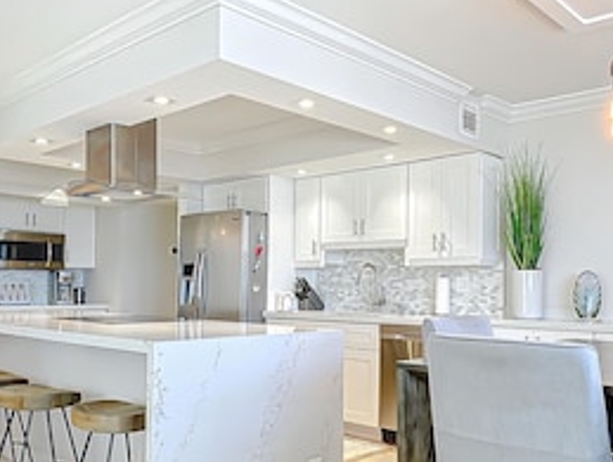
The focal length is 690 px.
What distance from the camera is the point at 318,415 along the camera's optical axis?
3388mm

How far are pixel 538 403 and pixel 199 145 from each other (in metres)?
5.51

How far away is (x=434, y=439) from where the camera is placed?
2.01 m

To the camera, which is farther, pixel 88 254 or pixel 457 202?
pixel 88 254

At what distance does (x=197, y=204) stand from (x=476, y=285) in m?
3.07

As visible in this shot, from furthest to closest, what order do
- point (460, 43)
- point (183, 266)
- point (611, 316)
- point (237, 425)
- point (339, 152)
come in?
point (183, 266) → point (339, 152) → point (611, 316) → point (460, 43) → point (237, 425)

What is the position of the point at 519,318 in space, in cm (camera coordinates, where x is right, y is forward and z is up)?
(154, 484, -64)

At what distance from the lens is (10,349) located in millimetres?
4579

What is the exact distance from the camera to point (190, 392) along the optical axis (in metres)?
2.87

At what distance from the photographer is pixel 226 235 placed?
21.0 ft

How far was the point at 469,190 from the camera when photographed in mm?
5157

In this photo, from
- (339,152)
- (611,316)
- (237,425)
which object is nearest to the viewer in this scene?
(237,425)

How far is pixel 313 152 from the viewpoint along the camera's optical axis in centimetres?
589

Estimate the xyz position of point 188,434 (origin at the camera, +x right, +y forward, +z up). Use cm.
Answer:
(-49, 286, -86)

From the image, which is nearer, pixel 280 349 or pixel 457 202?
pixel 280 349

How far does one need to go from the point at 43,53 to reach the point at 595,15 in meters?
3.07

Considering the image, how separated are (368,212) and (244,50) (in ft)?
9.05

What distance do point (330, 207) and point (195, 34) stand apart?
3013mm

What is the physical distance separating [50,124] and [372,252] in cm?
292

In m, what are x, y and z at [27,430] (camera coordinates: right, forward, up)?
(-1.70, 4.22, -1.23)

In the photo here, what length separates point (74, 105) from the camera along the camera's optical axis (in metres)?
4.23

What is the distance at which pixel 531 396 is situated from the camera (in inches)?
65.7

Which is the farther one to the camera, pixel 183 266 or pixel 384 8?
pixel 183 266
